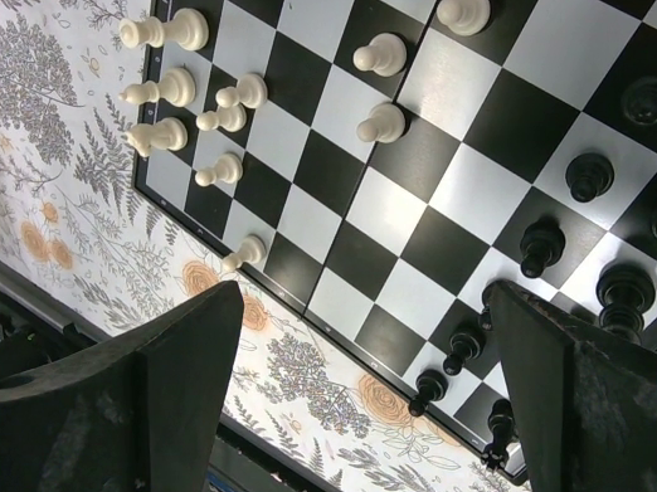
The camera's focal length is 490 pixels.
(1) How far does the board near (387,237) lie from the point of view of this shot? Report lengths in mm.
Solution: Roughly 228 mm.
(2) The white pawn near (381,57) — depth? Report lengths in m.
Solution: Close to 0.182 m.
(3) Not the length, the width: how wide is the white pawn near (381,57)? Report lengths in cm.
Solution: Probably around 1.5 cm.
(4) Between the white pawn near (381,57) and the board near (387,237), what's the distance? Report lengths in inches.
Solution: Somewhere around 3.2 in.
